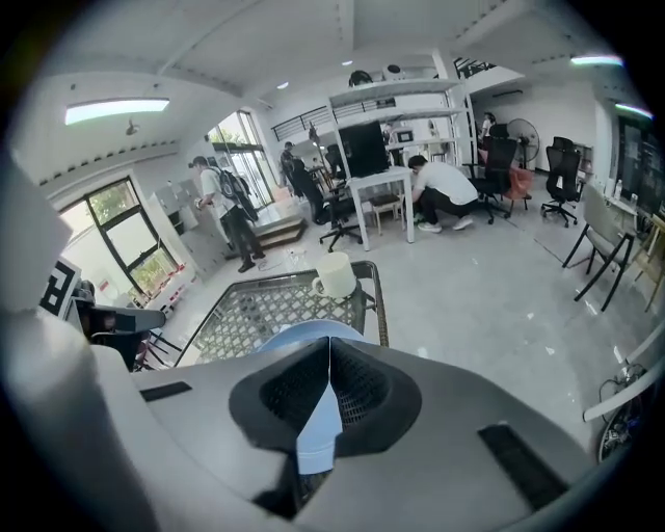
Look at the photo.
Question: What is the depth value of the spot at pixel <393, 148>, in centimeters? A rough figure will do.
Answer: about 171 centimeters

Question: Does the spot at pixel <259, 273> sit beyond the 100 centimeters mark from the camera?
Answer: yes

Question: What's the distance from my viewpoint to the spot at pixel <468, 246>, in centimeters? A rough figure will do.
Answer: about 126 centimeters

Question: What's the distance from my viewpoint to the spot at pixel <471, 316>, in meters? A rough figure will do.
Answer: about 0.78 meters

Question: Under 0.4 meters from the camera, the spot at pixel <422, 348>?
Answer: no

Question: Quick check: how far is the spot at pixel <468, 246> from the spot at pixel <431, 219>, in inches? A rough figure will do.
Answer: about 20 inches

